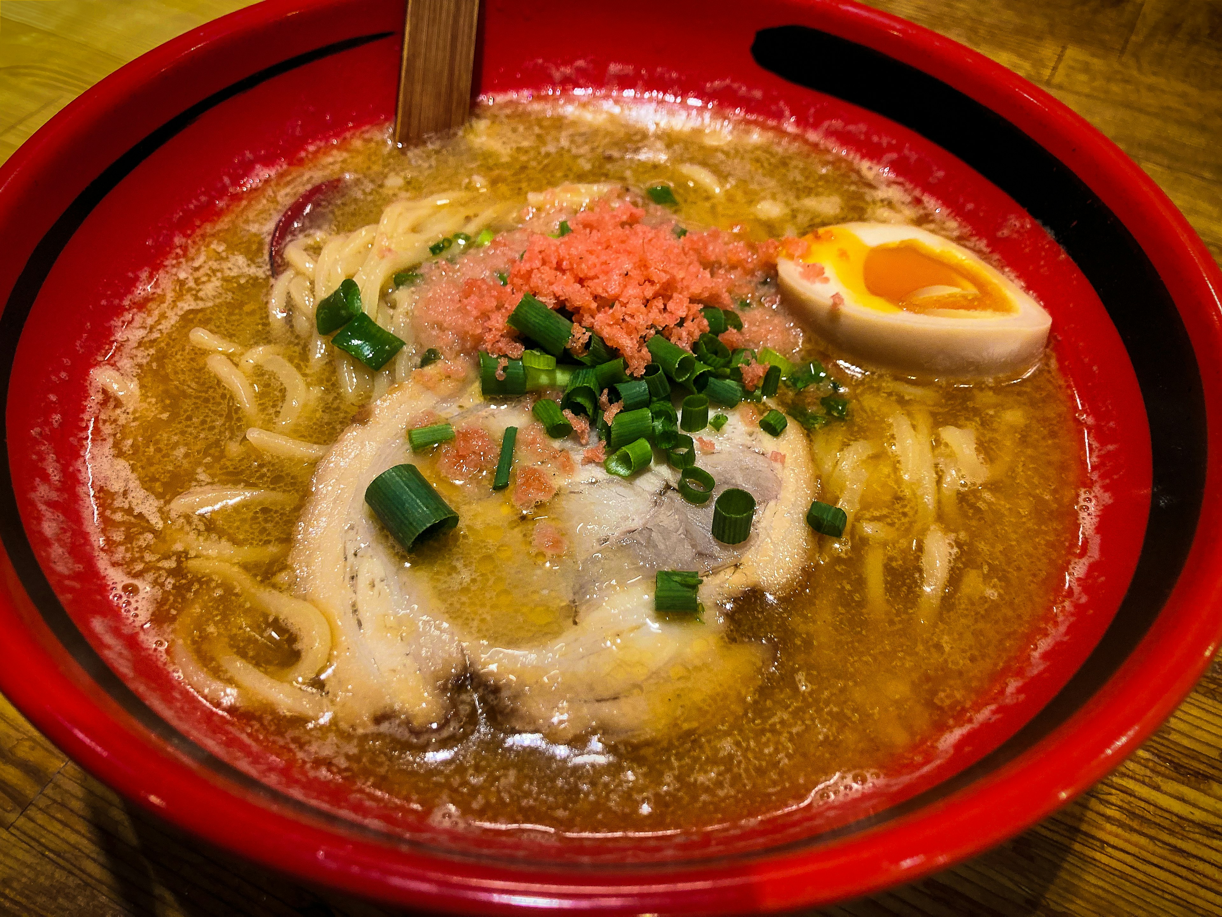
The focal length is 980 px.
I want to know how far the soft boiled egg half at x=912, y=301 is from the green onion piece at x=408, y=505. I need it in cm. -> 9.8 centimetres
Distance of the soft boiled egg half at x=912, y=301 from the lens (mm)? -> 180 millimetres
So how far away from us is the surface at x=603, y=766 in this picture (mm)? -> 140 millimetres
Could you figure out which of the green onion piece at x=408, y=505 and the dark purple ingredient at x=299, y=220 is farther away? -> the dark purple ingredient
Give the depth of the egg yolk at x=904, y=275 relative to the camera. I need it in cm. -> 18.6 centimetres
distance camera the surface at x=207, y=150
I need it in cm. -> 19.0 centimetres
